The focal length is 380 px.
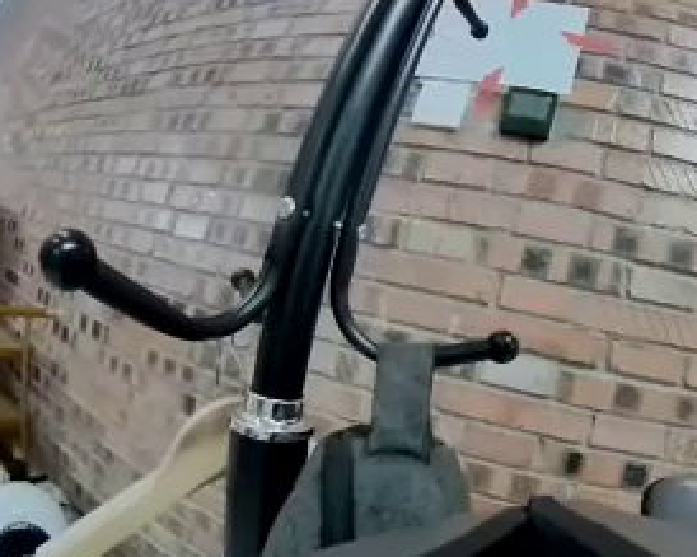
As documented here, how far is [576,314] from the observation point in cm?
49.0

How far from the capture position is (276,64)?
84.8 centimetres

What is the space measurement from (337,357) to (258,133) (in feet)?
1.593

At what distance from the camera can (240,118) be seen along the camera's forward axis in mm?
865

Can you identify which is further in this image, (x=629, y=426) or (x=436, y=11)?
(x=629, y=426)

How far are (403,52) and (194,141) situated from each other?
0.792 meters

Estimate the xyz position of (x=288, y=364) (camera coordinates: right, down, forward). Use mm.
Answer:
(-37, 51, 241)

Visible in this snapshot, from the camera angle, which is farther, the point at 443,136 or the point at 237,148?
the point at 237,148

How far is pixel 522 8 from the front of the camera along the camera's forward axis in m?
0.606

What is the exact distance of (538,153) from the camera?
1.814ft

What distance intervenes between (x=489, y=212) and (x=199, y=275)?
0.594 meters

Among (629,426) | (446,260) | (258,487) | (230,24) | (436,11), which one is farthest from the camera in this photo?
(230,24)

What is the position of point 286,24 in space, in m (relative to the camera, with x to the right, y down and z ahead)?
(-0.180, -0.570, 0.864)

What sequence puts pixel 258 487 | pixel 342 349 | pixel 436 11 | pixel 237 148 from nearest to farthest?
pixel 258 487 < pixel 436 11 < pixel 342 349 < pixel 237 148

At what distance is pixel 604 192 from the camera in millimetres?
493

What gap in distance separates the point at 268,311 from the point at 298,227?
5.2cm

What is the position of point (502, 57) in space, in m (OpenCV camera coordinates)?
(0.239, -0.405, 0.608)

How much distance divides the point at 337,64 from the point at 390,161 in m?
0.444

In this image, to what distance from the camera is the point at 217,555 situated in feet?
2.490

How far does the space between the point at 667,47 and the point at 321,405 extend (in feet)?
2.912

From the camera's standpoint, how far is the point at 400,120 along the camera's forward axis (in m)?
0.678

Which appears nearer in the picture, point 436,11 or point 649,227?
point 436,11

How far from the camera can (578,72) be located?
0.539 meters
